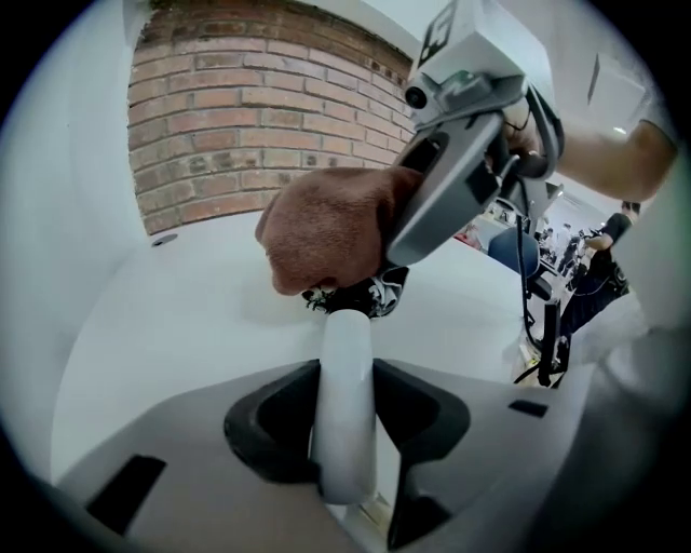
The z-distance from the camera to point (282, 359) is 12.3 centimeters.
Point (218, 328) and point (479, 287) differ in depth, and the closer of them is point (218, 328).
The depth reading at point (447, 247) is 36.9 centimeters.
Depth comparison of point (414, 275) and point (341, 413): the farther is point (414, 275).
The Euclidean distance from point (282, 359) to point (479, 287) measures 31.3 centimeters.
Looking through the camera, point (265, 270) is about 21.9 centimeters away.
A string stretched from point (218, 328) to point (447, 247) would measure 46.4 centimeters.
